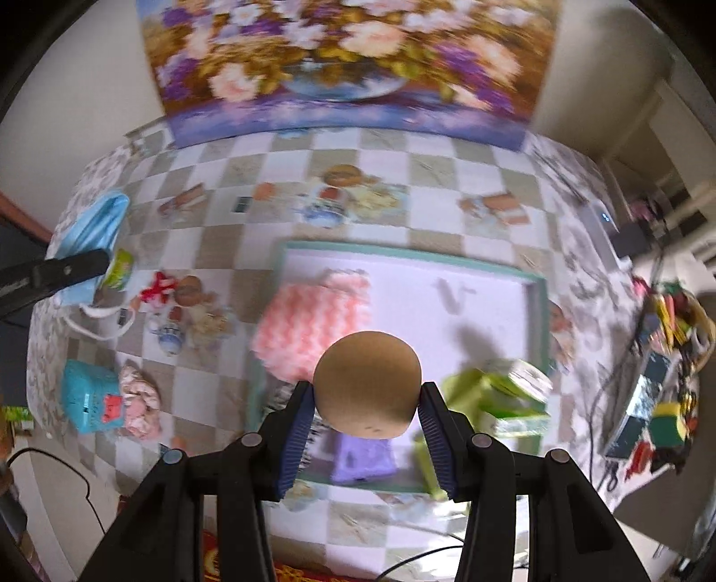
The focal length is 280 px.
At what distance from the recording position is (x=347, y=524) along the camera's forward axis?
0.24 m

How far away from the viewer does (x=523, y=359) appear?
267mm

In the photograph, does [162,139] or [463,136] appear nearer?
[463,136]

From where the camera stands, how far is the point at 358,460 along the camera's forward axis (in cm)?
23.2

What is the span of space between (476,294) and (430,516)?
0.25 m

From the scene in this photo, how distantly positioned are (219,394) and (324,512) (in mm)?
174

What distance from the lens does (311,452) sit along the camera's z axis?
25.4 centimetres

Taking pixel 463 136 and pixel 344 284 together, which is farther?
pixel 463 136

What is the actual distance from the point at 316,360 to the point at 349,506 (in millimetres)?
165

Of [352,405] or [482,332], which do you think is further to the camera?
[482,332]

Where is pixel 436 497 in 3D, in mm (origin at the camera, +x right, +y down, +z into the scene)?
(66, 163, 201)

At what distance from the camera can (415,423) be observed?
25.8 cm

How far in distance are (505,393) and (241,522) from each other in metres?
0.27

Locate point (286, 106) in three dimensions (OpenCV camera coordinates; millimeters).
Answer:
(-113, -306, 307)

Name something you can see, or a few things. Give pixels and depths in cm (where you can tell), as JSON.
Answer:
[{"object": "turquoise box", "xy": [87, 394]}, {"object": "tan round sponge ball", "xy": [367, 385], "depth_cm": 10.7}, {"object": "pink scrunchie", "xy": [139, 399], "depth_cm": 24.3}, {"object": "pink knitted cloth", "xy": [313, 323], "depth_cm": 24.4}, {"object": "teal-rimmed white tray", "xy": [539, 309], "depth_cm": 26.5}, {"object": "flower painting", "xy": [349, 67]}]

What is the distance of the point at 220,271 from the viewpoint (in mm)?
298

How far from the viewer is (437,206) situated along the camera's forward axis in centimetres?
30.8

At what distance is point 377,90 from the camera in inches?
11.14
